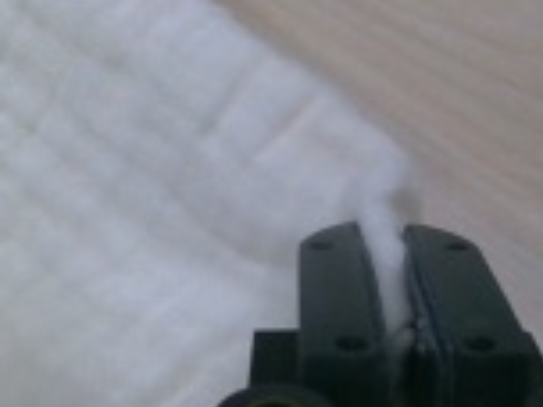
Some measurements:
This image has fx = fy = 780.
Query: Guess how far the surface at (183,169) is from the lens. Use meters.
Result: 0.120 meters
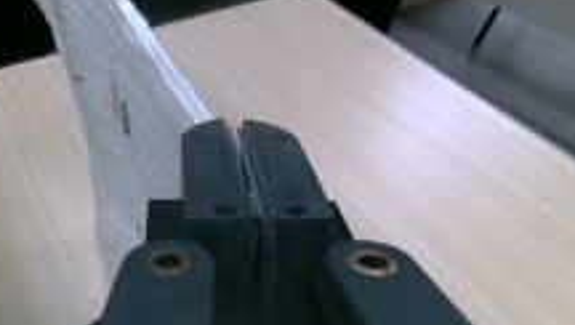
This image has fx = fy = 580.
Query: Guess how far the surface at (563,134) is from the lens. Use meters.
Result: 1.738 meters
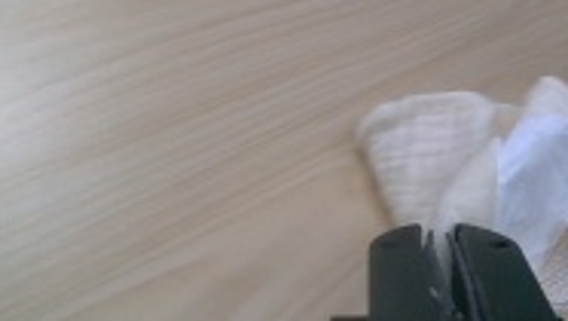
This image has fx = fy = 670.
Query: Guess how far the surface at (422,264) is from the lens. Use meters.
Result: 0.095 meters
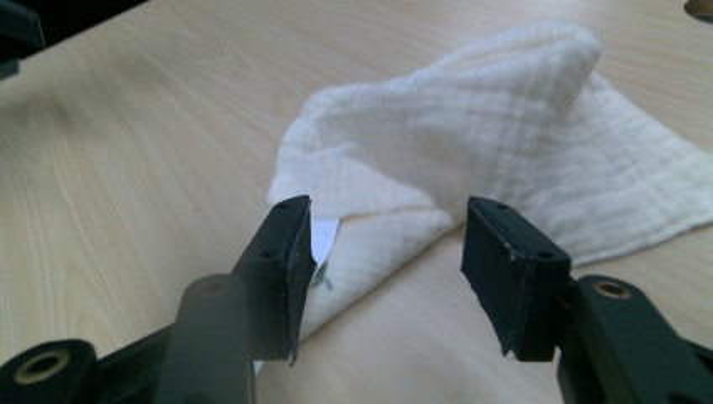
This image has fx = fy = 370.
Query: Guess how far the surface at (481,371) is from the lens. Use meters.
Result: 0.143 meters
